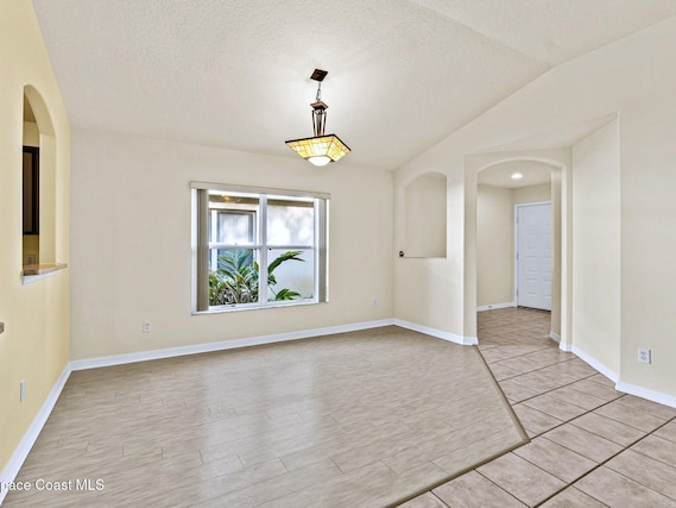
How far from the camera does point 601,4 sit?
2.79m

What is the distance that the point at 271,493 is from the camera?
6.02ft

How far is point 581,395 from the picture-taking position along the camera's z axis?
3185 millimetres

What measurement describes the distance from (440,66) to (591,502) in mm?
3441

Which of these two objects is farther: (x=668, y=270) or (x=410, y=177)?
(x=410, y=177)

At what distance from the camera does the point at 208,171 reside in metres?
4.35

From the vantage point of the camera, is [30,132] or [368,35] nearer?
[368,35]

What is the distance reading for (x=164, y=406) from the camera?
2827 mm

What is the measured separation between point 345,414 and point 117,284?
111 inches

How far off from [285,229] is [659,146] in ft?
13.3

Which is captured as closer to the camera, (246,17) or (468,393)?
(246,17)

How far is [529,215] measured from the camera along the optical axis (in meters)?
7.59

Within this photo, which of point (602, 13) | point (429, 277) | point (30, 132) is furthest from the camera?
point (429, 277)

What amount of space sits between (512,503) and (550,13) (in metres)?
3.39

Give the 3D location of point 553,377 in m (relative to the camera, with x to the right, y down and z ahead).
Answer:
(2.12, 1.22, 3.62)

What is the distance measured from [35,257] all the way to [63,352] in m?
1.13

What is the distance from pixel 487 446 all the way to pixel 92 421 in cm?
276

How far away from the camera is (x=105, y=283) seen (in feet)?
12.2

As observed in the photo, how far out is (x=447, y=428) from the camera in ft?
8.38

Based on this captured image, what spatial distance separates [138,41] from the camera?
8.68ft

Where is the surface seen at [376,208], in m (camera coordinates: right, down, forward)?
(0.60, -0.73, 5.80)

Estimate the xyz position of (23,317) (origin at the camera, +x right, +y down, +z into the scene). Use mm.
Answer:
(-1859, 372, 2027)

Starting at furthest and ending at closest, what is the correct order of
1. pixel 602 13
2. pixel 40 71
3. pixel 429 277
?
pixel 429 277 > pixel 602 13 > pixel 40 71
